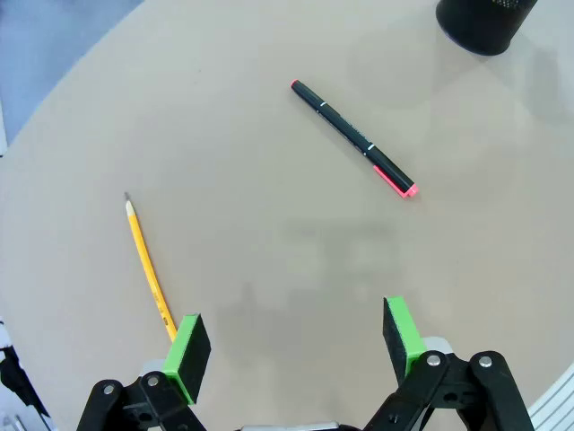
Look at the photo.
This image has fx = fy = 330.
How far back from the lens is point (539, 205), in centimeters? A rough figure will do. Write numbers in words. Twenty-two centimetres.
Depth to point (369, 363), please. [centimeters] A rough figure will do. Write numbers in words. Twenty-three centimetres.
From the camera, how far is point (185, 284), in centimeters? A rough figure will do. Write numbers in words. Twenty-six centimetres.
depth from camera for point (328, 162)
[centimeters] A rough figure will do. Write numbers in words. Twenty-five centimetres.
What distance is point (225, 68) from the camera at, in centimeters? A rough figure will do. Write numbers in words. Twenty-eight centimetres.
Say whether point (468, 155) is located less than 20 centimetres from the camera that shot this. No.
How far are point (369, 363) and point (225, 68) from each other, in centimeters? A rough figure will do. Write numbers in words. Twenty-eight centimetres.
